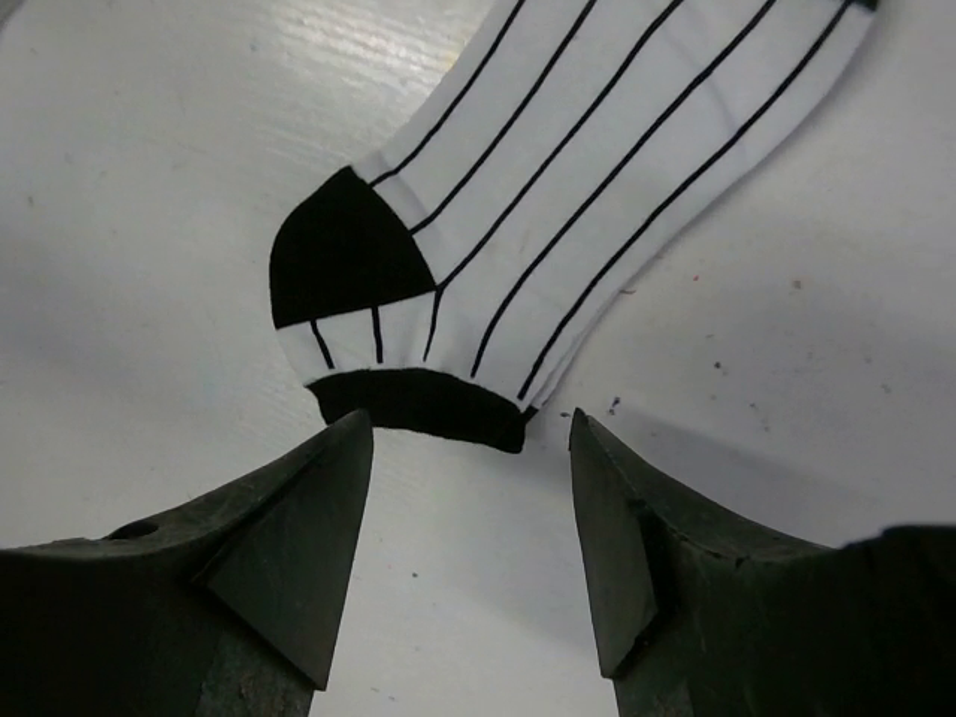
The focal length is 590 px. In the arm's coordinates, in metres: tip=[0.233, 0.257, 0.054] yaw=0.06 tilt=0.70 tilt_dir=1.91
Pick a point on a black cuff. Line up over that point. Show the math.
Black cuff: at (413, 399)
Where the gripper would land: (499, 392)
Offset right in the image ≈ -0.027 m
Offset up in the image ≈ -0.003 m
Image right, in the arm's axes = (cos(yaw), sin(yaw)) = (cos(0.06), sin(0.06)) = (0.998, 0.060)
Image up, in the arm's axes = (-sin(yaw), cos(yaw)) = (-0.060, 0.998)
Move = offset right × image right + offset up × image up = -0.027 × (0.998, 0.060) + (-0.003) × (-0.060, 0.998) = (-0.027, -0.005) m
New position = tip + move = (0.233, 0.257) + (-0.027, -0.005) = (0.206, 0.252) m
Distance to move = √((-0.027)² + (-0.005)²) = 0.027 m
Lined up before moving (within 0.02 m)? 0.027 ≥ 0.02, so no
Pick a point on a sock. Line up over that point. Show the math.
Sock: at (442, 277)
Where the gripper would land: (499, 392)
Offset right in the image ≈ -0.019 m
Offset up in the image ≈ 0.035 m
Image right, in the arm's axes = (cos(yaw), sin(yaw)) = (cos(0.06), sin(0.06)) = (0.998, 0.060)
Image up, in the arm's axes = (-sin(yaw), cos(yaw)) = (-0.060, 0.998)
Move = offset right × image right + offset up × image up = -0.019 × (0.998, 0.060) + 0.035 × (-0.060, 0.998) = (-0.021, 0.034) m
New position = tip + move = (0.233, 0.257) + (-0.021, 0.034) = (0.212, 0.291) m
Distance to move = √((-0.021)² + 0.034²) = 0.040 m
Lined up before moving (within 0.02 m)? 0.040 ≥ 0.02, so no
